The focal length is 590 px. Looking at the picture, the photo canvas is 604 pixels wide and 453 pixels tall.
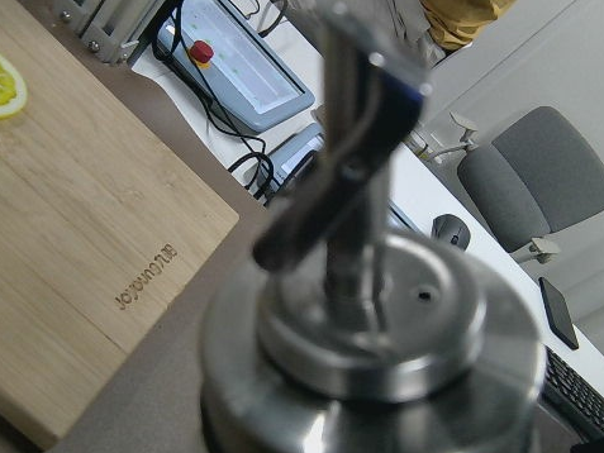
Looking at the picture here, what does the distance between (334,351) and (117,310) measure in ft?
0.772

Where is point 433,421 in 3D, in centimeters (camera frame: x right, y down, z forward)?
(3.1, 4.6, 13.9)

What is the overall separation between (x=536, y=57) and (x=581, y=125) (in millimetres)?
319

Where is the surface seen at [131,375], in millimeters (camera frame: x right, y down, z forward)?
(-102, 89, 349)

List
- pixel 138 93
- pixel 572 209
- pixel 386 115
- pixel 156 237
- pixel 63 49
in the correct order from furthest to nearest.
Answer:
pixel 572 209 → pixel 138 93 → pixel 63 49 → pixel 156 237 → pixel 386 115

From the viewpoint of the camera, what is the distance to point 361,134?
0.126 metres

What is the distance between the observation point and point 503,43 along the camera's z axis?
215.6 cm

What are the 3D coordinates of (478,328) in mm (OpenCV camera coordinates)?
(45, 26, 152)

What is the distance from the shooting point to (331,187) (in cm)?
13.4

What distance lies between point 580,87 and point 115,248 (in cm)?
218.6

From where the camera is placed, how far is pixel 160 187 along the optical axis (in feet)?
1.419

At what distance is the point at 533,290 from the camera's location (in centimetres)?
120.2

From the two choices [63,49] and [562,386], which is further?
[562,386]

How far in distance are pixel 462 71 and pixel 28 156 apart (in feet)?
6.931

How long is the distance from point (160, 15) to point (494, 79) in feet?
6.188

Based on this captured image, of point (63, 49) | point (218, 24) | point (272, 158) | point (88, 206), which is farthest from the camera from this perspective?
point (218, 24)

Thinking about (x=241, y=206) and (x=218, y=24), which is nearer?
(x=241, y=206)

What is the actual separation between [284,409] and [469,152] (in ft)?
7.133

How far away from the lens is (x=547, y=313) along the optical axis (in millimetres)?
1168

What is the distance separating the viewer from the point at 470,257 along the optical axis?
6.72 inches

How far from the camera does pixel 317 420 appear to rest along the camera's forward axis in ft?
0.468

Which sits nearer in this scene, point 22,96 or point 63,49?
point 22,96

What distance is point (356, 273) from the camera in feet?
0.491
